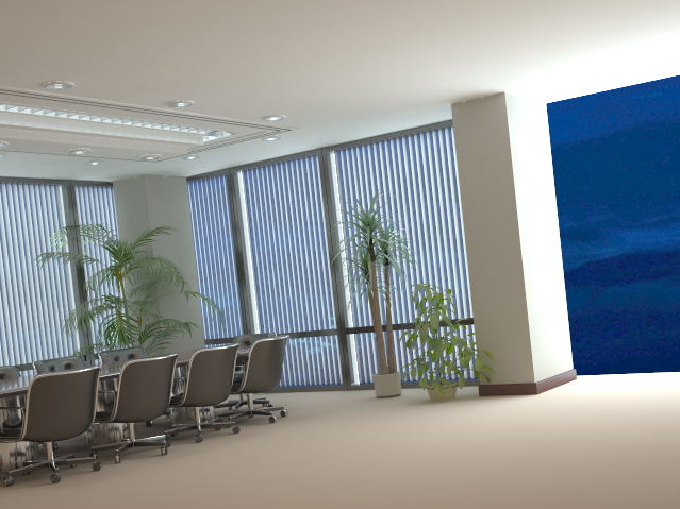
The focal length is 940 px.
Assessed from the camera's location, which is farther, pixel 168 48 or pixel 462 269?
pixel 462 269

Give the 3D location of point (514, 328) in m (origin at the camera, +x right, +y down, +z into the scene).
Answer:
(1.76, 0.76, 9.47)

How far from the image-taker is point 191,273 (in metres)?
12.8

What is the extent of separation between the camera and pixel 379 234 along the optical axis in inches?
450

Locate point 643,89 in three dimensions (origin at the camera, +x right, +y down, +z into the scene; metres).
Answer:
(10.96, -5.93, 34.50)

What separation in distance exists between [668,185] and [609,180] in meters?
2.08

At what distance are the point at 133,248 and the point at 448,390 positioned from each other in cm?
445

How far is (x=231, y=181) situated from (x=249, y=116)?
11.1ft

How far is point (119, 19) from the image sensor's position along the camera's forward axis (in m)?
5.85

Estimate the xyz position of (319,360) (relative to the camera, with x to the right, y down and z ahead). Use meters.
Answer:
(-0.26, 1.38, 12.05)

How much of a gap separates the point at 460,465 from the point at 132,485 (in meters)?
2.39

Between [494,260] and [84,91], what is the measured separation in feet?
14.3

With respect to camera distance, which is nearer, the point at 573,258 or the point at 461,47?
the point at 461,47

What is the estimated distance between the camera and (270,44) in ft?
22.2

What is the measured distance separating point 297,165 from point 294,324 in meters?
2.06

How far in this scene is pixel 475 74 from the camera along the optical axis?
8.55 metres

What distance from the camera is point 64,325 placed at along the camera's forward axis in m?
11.0

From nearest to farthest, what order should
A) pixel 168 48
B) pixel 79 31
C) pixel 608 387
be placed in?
1. pixel 79 31
2. pixel 168 48
3. pixel 608 387

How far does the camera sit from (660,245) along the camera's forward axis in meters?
34.2

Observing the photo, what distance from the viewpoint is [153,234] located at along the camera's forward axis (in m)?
12.3

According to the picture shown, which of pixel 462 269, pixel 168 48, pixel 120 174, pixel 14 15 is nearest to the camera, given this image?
pixel 14 15

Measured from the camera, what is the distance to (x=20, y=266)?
11498 millimetres

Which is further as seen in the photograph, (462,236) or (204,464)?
(462,236)
